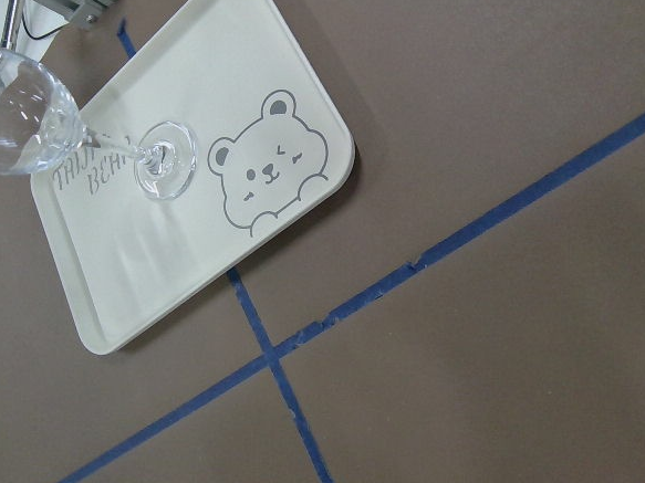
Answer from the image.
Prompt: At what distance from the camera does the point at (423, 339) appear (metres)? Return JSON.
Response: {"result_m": 0.333}

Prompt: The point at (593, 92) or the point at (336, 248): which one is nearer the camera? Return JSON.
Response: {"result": "point at (593, 92)"}

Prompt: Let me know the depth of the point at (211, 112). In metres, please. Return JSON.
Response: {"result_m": 0.431}

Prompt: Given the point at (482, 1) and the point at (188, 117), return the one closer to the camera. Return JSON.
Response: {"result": "point at (482, 1)"}

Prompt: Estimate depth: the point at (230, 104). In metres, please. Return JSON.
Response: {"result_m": 0.422}

